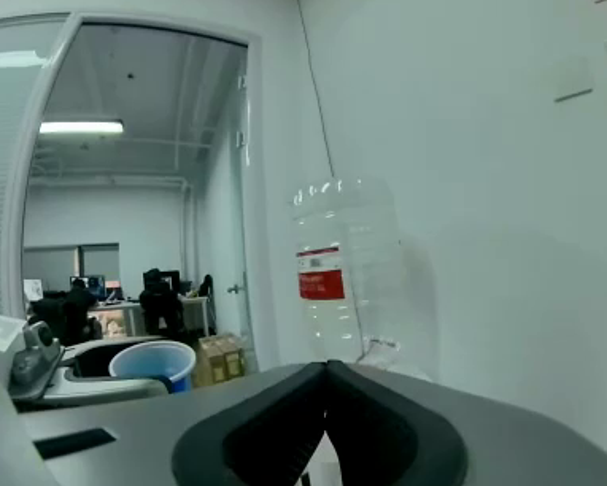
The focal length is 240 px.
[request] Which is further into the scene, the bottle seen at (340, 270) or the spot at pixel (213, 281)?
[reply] The spot at pixel (213, 281).
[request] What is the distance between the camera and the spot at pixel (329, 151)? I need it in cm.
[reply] About 95.2 centimeters.
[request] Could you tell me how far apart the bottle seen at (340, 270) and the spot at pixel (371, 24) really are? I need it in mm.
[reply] About 940 millimeters.
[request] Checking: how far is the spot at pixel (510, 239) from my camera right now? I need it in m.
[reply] About 0.412 meters.
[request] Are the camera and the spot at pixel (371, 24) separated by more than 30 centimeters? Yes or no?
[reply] Yes.
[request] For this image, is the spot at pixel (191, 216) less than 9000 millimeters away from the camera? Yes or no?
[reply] Yes.
